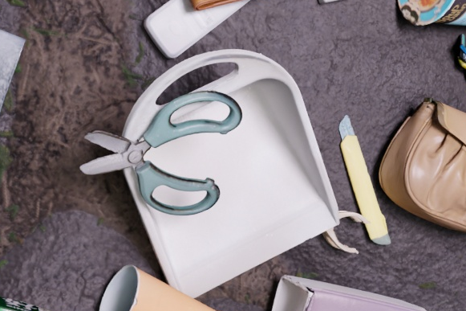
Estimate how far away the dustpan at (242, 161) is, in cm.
79.4
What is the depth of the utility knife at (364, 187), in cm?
93.4
